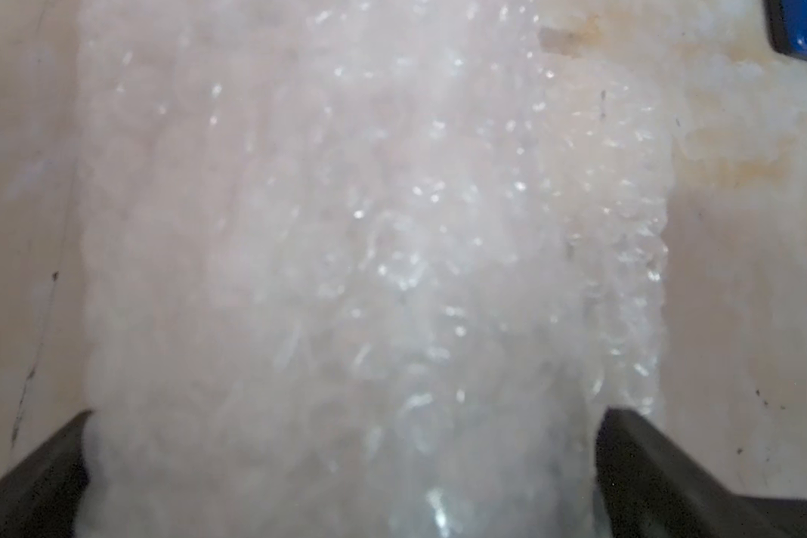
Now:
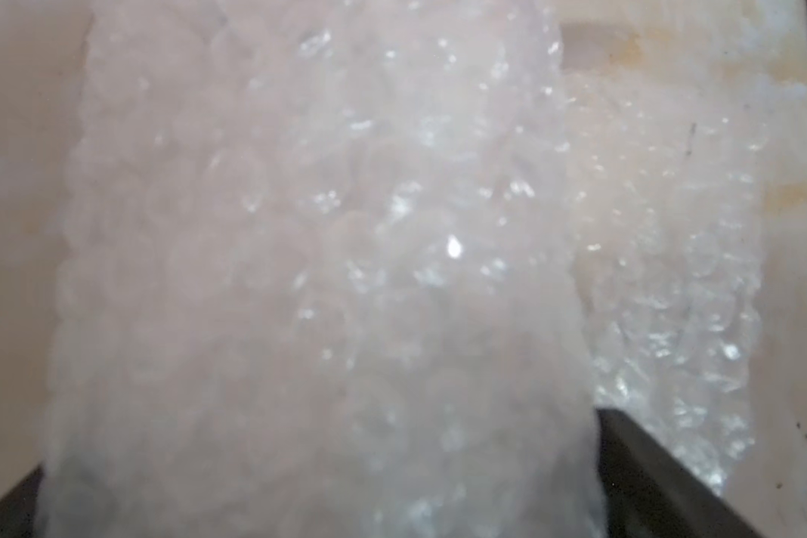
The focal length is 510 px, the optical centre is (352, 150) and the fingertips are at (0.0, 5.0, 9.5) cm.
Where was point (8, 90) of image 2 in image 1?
out of view
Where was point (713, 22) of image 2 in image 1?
[671, 4]
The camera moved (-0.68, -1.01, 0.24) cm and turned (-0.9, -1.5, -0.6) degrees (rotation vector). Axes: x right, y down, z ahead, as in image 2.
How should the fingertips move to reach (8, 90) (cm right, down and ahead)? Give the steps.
Same point in image 1: out of view, so can't triangulate
Depth ≈ 11.9 cm
Right of the camera = (x - centre x) × depth / focal length = (8 - 352) × 11.9 / 510 = -8.0 cm
Down from the camera = (y - centre y) × depth / focal length = (90 - 150) × 11.9 / 510 = -1.4 cm
From the fingertips = (right, down, depth) - fingertips = (-8.0, -1.4, 11.9) - (0.0, 5.0, 9.5) = (-8.0, -6.4, 2.4) cm
Would closing now pinch that exact spot? no
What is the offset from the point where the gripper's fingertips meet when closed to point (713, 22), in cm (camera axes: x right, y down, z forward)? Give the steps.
Same point in image 1: (671, 4)
Lens distortion: small, but non-square pixels can throw off triangulation
Depth ≈ 20.4 cm
Right of the camera ≈ 14.5 cm
Down from the camera ≈ -4.8 cm
From the fingertips = (right, down, depth) - fingertips = (14.5, -4.8, 20.4) - (0.0, 5.0, 9.5) = (14.5, -9.8, 10.9) cm
Would closing now pinch that exact spot? no
